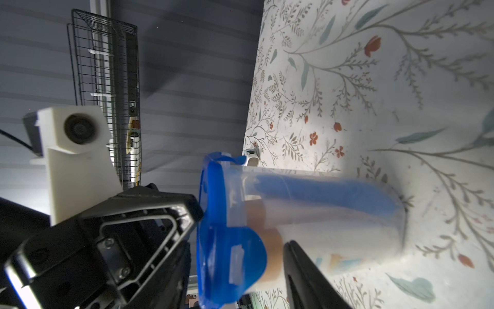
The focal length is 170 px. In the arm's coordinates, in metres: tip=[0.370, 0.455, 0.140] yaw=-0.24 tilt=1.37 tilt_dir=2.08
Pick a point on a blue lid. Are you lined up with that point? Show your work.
Blue lid: at (232, 256)
Going straight down, the gripper lands at: (341, 245)
Offset right in the picture: about 0.017 m (measured parallel to the ground, though from here the point appears left of the landing spot)
Offset up in the picture: about 0.000 m
Picture right, in the arm's axes = (cos(yaw), sin(yaw)) = (cos(-0.24), sin(-0.24)) = (0.971, -0.238)
Picture up, in the arm's axes = (-sin(yaw), cos(yaw)) = (0.238, 0.971)
Move = offset right * picture right + offset up * picture up = 0.017 * (0.971, -0.238) + 0.000 * (0.238, 0.971) = (0.017, -0.004) m
Target = tip + move = (0.370, 0.455) + (0.017, -0.004) = (0.387, 0.451) m
Length of the move = sqrt(0.017^2 + (-0.004)^2) = 0.017 m
Lined up (within 0.02 m)? 0.017 < 0.02, so yes
